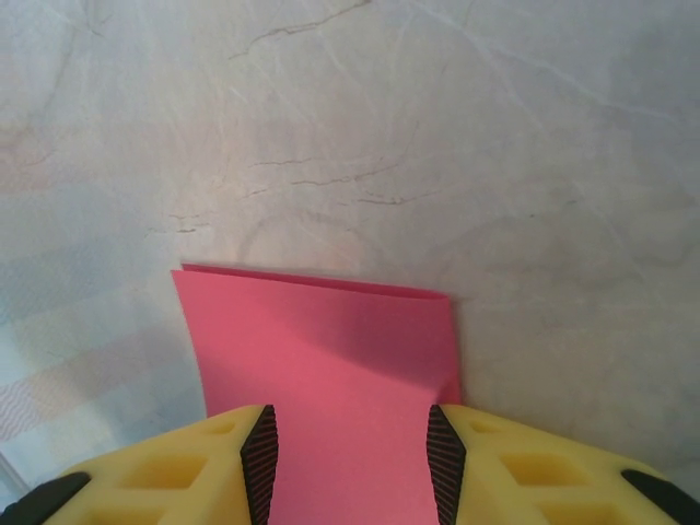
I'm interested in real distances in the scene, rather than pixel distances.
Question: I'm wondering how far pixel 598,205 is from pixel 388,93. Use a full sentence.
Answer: The actual distance between pixel 388,93 and pixel 598,205 is close to 4.1 cm.

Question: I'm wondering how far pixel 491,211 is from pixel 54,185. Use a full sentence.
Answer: The actual distance between pixel 54,185 and pixel 491,211 is close to 18.8 cm.

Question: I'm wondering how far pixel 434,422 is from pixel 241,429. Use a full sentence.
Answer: The actual distance between pixel 241,429 and pixel 434,422 is close to 3.7 cm.

